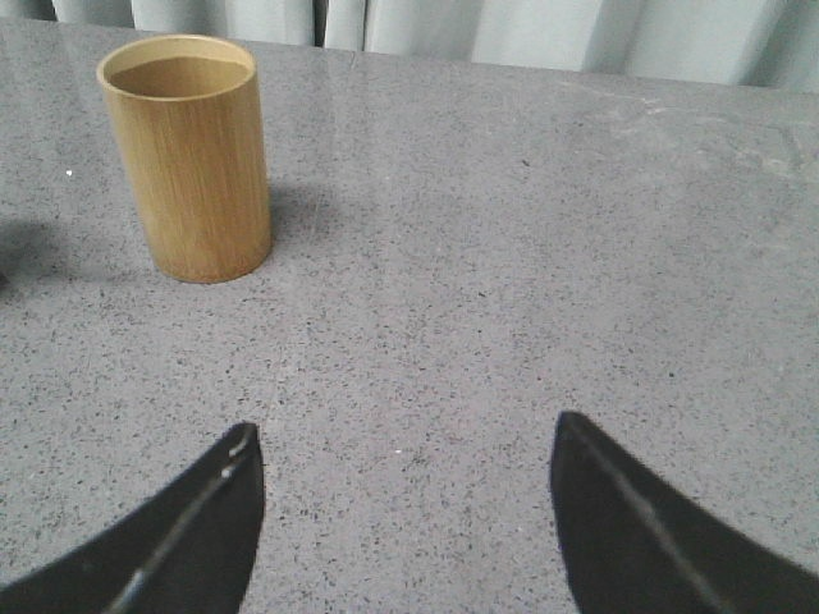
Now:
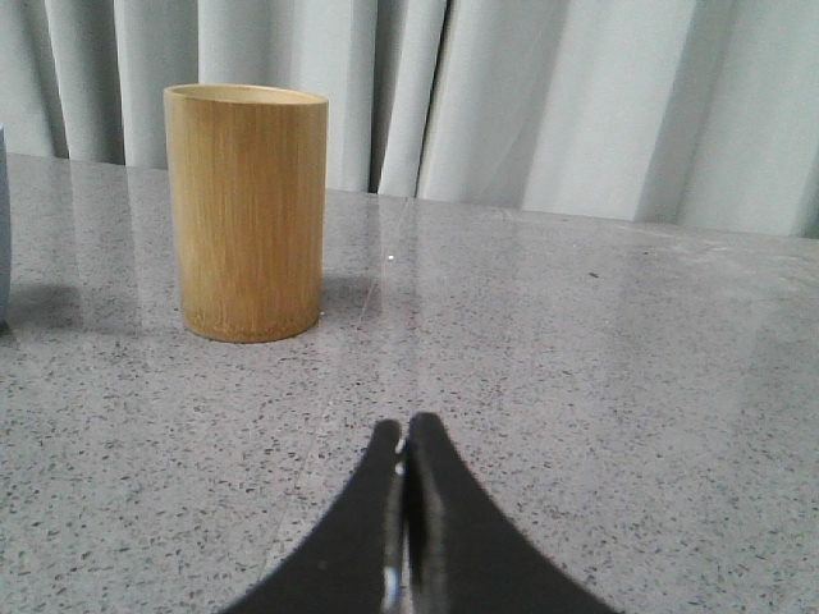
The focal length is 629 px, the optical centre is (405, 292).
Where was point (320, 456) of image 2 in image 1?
[280, 402]
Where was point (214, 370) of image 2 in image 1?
[188, 317]
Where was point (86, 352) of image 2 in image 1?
[77, 305]
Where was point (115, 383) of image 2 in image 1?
[109, 339]
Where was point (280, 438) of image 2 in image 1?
[249, 387]
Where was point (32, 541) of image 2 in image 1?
[80, 496]
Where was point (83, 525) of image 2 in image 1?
[114, 480]
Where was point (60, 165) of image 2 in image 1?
out of view
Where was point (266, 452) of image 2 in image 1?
[239, 402]
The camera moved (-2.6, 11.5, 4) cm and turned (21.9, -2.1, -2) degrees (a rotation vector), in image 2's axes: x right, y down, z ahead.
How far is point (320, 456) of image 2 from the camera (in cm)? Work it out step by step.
Same point in image 1: (280, 402)
Lens distortion: small
Corrected for the turn = (280, 402) rotated by (-21.9, 2.1, 2) degrees = (277, 675)
Disparity in y = 675 - 456 = 219 px
Pixels from centre = 675 - 292 = 383 px
Depth = (focal length * move down - pixels from centre * move ahead) / disparity = (629 * 11.5 - 383 * 4) / 219 = (7233.5 - 1532) / 219 = 5701.5 / 219 = 26.0 cm
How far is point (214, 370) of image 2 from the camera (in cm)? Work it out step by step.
Same point in image 1: (188, 317)
Lens distortion: small
Corrected for the turn = (188, 317) rotated by (-21.9, 2.1, 2) degrees = (190, 564)
Disparity in y = 564 - 370 = 194 px
Pixels from centre = 564 - 292 = 272 px
Depth = (focal length * move down - pixels from centre * move ahead) / disparity = (629 * 11.5 - 272 * 4) / 194 = (7233.5 - 1088) / 194 = 6145.5 / 194 = 31.7 cm
